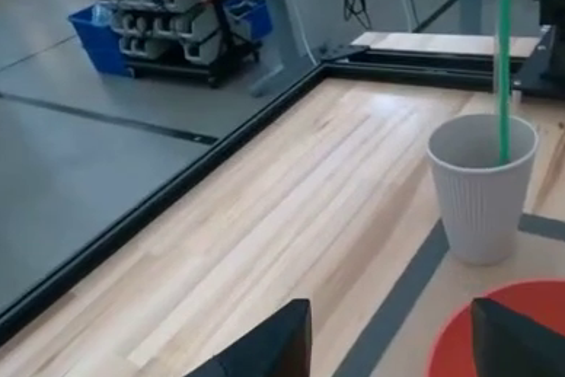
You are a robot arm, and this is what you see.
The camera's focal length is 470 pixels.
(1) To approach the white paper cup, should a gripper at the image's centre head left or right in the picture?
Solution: Right.
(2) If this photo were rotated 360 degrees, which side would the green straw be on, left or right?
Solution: Right.
